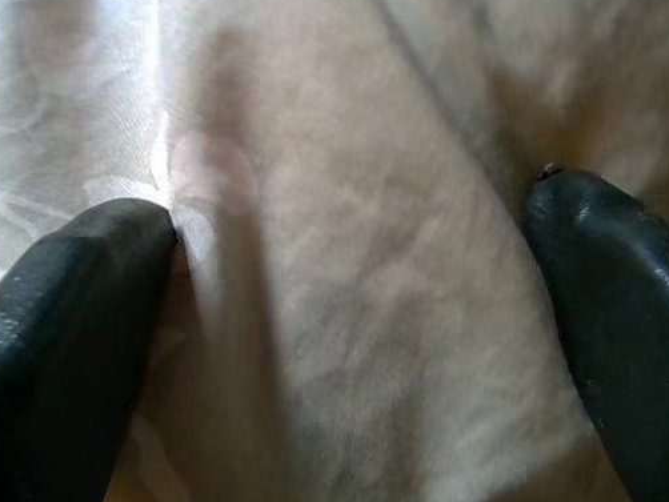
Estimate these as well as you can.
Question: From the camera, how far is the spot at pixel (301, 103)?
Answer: 0.095 meters.

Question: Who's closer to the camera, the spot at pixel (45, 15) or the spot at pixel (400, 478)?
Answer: The spot at pixel (400, 478), it seems.

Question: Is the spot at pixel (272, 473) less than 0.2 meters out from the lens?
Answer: yes

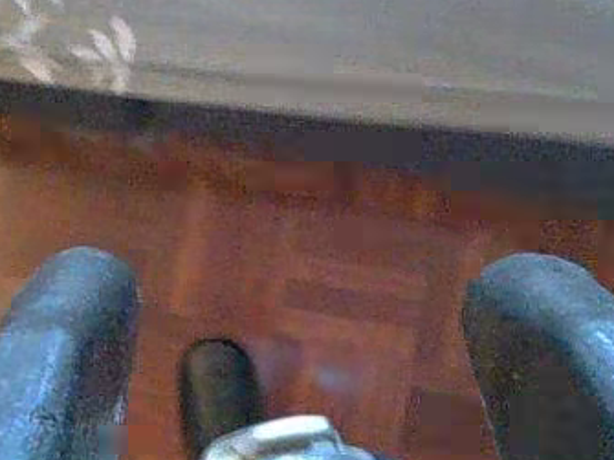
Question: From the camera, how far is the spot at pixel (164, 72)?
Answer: 0.423 meters.

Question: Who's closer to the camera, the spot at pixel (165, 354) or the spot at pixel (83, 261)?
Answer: The spot at pixel (83, 261), it seems.

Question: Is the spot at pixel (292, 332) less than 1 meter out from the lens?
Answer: yes

